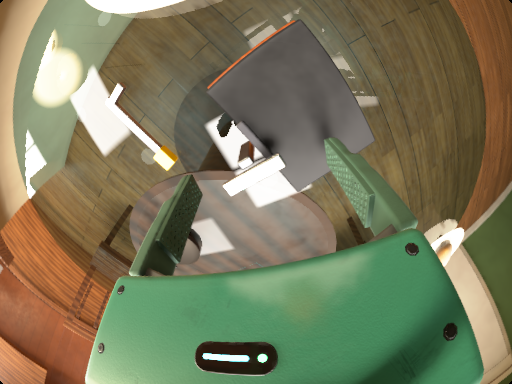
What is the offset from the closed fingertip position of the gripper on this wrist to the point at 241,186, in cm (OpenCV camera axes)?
(-1.3, 1.4, 0.3)

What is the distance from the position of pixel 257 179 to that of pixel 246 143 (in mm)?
41

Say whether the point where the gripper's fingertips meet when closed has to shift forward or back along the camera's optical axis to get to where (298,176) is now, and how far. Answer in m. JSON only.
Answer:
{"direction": "forward", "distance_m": 0.022}

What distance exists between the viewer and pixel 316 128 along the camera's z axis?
0.141m

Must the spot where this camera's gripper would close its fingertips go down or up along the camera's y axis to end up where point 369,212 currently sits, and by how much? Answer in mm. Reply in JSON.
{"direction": "down", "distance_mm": 28}

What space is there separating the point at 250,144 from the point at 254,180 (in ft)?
0.115

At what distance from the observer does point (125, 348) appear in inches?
1.29

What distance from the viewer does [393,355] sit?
0.79 inches

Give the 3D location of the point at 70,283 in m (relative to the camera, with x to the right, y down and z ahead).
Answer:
(-2.239, 1.105, 1.334)

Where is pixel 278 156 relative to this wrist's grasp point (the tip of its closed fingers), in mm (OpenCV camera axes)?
(14, -7, -12)

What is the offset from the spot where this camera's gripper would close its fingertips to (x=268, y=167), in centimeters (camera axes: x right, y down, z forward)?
(0.7, 0.0, -0.7)

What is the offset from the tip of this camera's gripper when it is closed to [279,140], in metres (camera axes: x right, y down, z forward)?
(0.016, -0.023, 0.003)

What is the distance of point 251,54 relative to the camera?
0.109 m

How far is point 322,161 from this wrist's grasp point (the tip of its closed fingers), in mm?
58

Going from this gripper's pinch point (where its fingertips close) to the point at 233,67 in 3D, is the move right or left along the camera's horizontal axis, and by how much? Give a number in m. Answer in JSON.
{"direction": "left", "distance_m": 0.018}

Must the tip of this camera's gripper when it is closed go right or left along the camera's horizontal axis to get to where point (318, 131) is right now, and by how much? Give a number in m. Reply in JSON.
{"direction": "right", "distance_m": 0.048}

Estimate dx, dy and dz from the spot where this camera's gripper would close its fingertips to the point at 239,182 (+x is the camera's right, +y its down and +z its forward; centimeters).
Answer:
(-1.5, 1.1, 0.1)

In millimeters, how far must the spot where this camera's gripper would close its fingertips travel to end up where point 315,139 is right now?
52

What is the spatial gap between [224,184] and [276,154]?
4.7 cm

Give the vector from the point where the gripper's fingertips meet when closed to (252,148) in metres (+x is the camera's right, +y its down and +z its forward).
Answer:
(-0.005, -0.018, 0.013)
